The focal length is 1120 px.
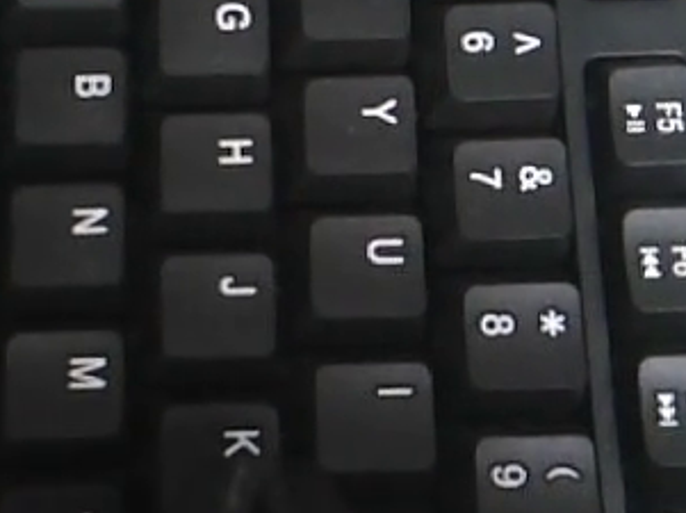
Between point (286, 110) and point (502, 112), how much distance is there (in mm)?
28

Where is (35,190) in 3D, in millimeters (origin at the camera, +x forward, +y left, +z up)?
(139, 39, 8)

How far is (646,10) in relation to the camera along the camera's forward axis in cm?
15.6

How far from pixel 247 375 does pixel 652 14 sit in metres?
0.073

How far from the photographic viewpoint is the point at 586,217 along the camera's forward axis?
148 mm

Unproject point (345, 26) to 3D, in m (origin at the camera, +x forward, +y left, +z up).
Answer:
(0.149, 0.000, 0.030)

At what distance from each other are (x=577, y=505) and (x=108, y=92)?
7.8 centimetres

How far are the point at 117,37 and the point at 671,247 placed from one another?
0.076 metres

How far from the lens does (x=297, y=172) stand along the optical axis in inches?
5.67

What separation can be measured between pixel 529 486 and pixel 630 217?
36mm

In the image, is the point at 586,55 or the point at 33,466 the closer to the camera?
the point at 33,466

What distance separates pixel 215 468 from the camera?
0.421 ft

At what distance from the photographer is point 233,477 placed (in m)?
0.108

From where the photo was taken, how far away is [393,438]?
0.136 m

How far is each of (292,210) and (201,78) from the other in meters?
0.021

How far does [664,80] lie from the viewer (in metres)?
0.150

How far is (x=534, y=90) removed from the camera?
0.148 m

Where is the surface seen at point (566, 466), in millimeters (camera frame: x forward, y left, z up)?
(137, -27, -25)

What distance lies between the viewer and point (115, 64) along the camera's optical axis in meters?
0.145
